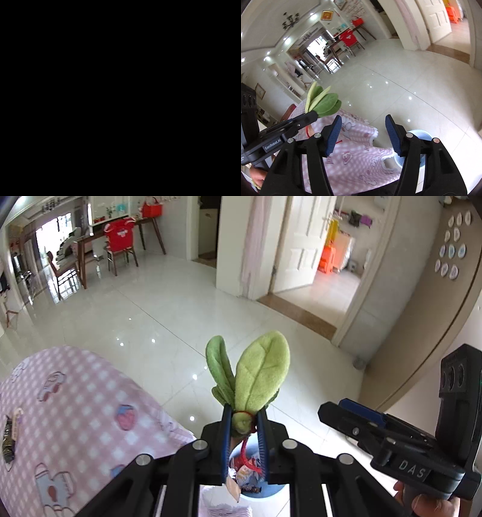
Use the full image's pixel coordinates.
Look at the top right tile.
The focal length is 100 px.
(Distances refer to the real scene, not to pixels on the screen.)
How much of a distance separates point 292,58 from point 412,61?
4562 mm

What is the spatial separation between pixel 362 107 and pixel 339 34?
12.070 feet

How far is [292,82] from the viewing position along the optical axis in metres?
3.25

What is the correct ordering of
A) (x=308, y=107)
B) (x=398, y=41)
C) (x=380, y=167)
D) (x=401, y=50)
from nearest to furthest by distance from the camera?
(x=308, y=107) < (x=380, y=167) < (x=401, y=50) < (x=398, y=41)

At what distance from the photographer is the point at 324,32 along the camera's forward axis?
364.8 cm

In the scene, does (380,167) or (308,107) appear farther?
(380,167)

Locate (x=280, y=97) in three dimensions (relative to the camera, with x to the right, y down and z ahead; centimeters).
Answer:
(-264.6, 2.8, 234.3)

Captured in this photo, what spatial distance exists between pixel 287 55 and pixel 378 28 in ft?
12.72

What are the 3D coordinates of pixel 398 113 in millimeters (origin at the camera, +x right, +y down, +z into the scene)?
(353, 155, 874)

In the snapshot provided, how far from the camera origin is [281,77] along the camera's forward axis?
114.99 inches

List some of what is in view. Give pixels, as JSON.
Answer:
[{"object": "blue bin", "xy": [419, 135]}]

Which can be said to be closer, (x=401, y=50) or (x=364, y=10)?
(x=401, y=50)

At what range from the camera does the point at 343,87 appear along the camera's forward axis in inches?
71.87

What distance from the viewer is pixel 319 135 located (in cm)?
7.3

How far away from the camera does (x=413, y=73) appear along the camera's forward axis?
40.83 inches

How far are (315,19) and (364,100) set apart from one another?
4.27 m

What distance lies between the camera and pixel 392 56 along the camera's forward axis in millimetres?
1531

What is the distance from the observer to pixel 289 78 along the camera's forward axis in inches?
123.40
